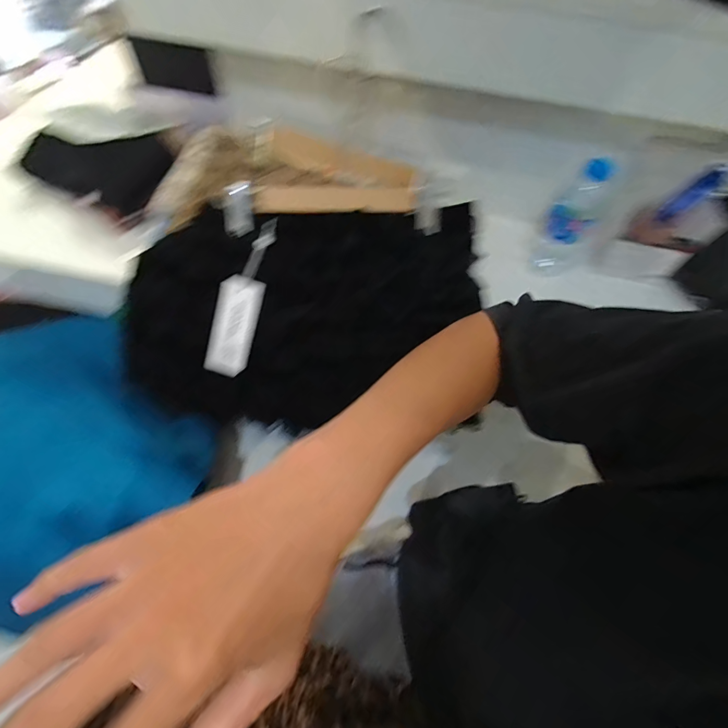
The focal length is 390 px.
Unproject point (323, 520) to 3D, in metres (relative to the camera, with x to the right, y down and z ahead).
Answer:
(-0.020, 0.079, 0.196)

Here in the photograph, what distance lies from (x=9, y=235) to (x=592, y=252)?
893 mm

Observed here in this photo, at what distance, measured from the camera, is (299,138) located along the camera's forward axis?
19.32 inches

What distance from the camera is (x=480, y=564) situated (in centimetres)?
47.4

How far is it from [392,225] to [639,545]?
1.534 ft

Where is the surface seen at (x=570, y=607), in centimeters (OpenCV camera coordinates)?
(23.1, 27.2, 43.6)

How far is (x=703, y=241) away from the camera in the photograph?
53.0cm

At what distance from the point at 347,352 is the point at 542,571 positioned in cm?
34.8

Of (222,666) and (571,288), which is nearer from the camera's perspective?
(222,666)

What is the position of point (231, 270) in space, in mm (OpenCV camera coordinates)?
(-166, -118, 492)

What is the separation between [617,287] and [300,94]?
0.558 meters

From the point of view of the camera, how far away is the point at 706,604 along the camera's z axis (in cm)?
38.6

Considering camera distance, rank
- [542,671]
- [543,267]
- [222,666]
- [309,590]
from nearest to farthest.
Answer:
[222,666] → [309,590] → [542,671] → [543,267]

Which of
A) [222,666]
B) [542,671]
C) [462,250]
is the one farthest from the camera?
[462,250]

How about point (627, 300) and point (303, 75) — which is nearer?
point (303, 75)

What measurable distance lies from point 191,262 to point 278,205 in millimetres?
132

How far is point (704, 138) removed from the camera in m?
0.505

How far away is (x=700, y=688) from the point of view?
37.1cm

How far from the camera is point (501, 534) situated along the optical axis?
0.479 metres

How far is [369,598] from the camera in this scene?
488mm

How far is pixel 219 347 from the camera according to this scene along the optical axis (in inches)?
20.18

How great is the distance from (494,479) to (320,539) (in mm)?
597

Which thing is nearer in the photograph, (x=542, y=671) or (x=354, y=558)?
(x=542, y=671)
